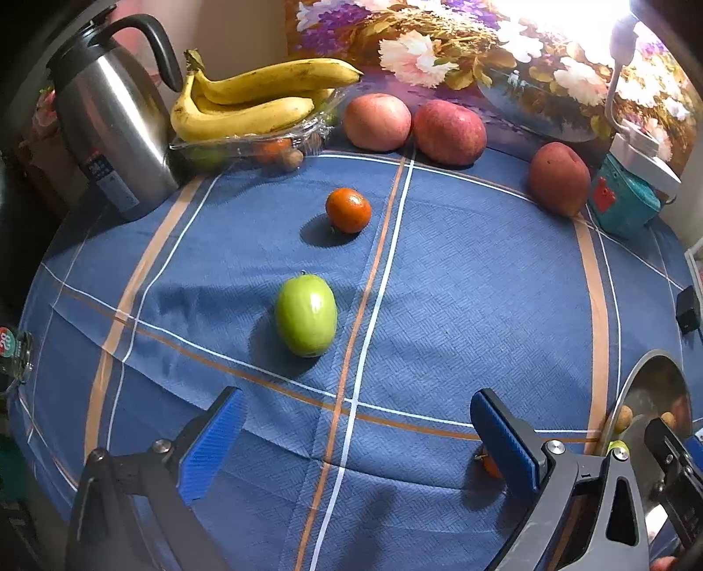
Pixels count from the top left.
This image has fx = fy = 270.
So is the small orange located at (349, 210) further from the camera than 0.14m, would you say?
yes

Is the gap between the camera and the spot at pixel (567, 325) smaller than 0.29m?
yes

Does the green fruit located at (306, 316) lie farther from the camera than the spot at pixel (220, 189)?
no

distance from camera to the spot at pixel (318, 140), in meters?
0.234

